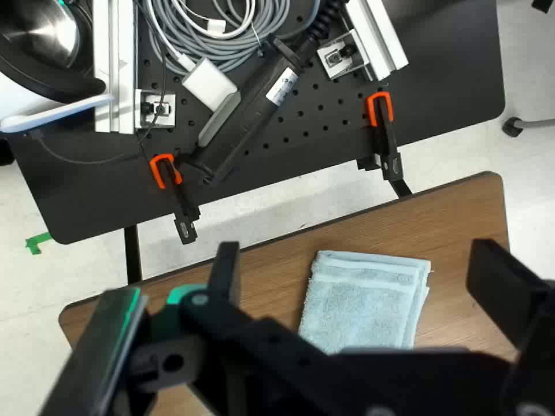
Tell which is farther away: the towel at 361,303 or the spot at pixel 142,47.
The towel at 361,303 is the more distant one.
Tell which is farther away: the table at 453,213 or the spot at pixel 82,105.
The table at 453,213 is the more distant one.
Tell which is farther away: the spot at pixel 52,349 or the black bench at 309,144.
The spot at pixel 52,349 is the more distant one.
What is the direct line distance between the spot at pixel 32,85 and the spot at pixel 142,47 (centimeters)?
I get 16.5cm.
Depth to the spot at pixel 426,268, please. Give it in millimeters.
The camera is 602mm from the spot at pixel 426,268.
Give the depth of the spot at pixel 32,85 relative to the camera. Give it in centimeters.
The depth is 32.6cm.
